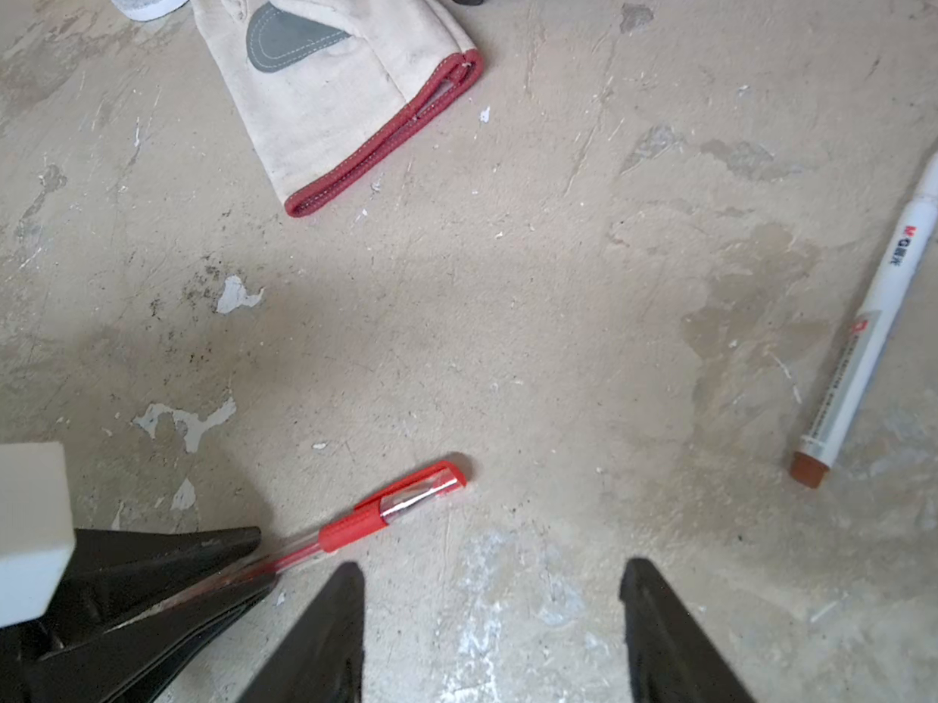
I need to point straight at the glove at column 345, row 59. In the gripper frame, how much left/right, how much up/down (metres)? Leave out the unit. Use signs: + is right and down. [-0.082, -0.074]
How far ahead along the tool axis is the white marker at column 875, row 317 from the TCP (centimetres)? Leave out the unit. 8.9
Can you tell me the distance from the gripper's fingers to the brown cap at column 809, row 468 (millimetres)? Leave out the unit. 126
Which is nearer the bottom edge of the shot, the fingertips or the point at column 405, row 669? the point at column 405, row 669
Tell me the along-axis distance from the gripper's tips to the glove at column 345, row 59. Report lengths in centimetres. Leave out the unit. 25.3
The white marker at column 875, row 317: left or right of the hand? right
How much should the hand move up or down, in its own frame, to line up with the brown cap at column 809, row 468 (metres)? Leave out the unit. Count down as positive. 0.031
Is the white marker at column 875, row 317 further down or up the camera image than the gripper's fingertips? up
